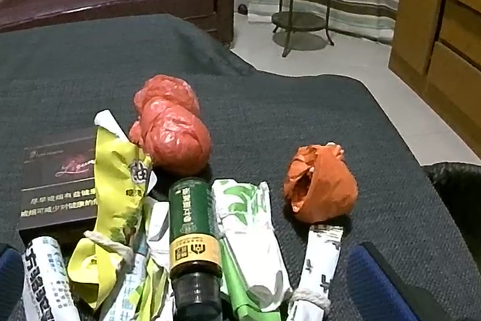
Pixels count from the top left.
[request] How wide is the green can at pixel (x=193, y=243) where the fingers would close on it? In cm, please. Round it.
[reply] Approx. 2 cm
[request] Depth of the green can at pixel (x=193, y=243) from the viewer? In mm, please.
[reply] Approx. 152 mm
